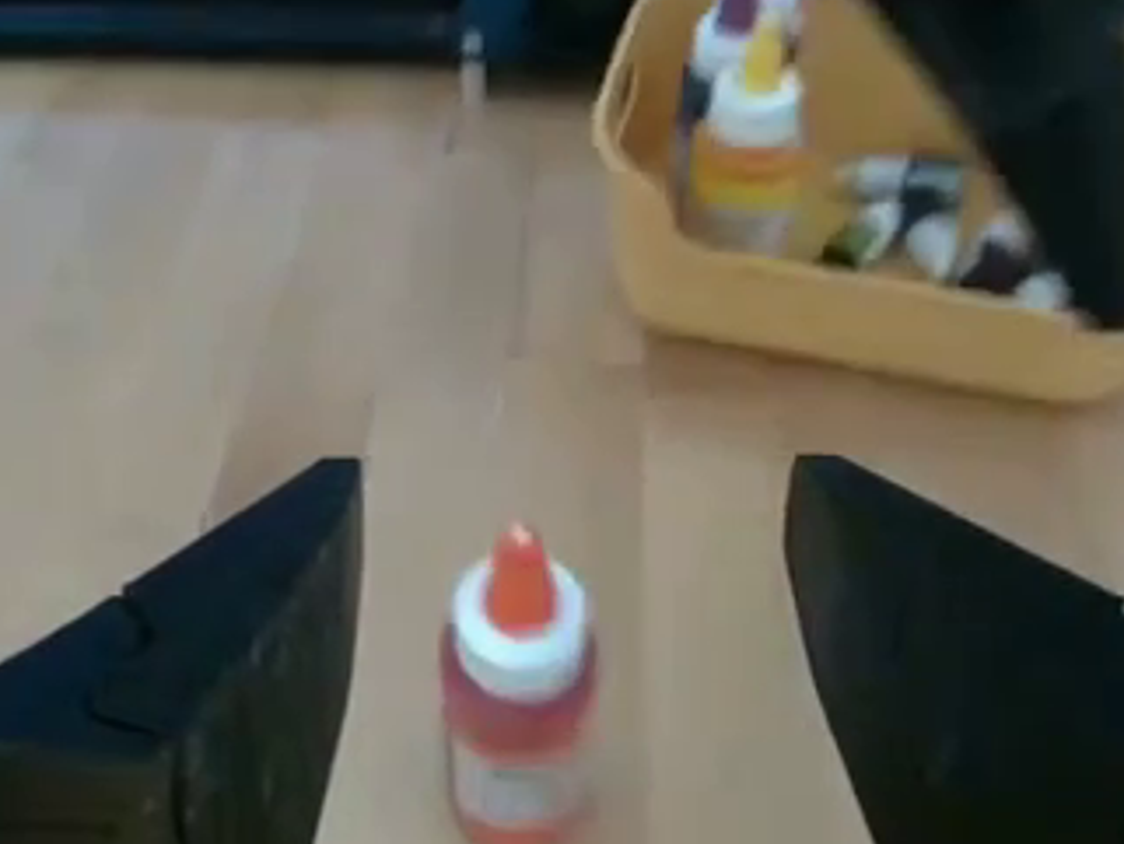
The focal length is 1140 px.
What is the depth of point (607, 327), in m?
0.420
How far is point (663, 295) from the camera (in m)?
0.386
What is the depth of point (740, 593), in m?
0.339
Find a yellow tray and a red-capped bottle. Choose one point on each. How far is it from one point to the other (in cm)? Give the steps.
Yellow tray: pixel (915, 330), depth ≈ 36.4 cm
Red-capped bottle: pixel (519, 621), depth ≈ 23.0 cm
Offset across the image ≈ 14.8 cm
Depth offset = 36.4 − 23.0 = 13.4 cm
Distance = √(offset across the image² + depth offset²) = √(14.8² + 13.4²) = 20.0 cm
